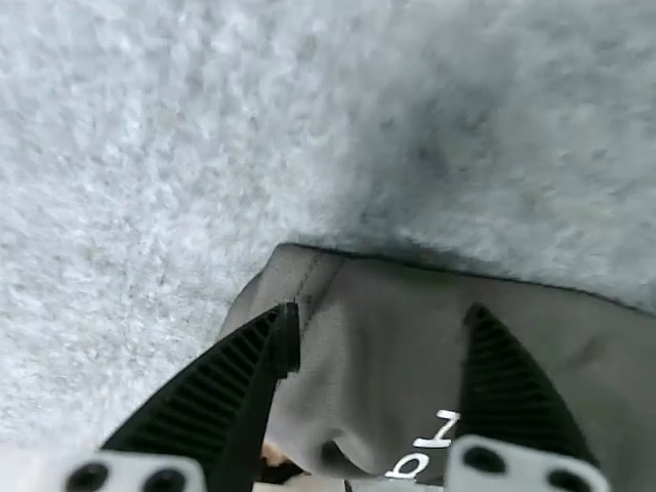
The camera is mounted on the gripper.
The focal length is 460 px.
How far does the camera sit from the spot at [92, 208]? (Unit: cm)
Roughly 13.2 cm from the viewpoint.
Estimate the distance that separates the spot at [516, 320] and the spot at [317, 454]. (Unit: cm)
Looks like 7.7 cm.
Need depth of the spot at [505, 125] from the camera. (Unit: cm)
It's 11.1 cm away.
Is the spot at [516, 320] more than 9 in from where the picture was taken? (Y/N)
N.
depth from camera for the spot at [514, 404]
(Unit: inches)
Roughly 3.6 in.
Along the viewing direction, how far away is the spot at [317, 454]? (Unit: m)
It's 0.153 m away.
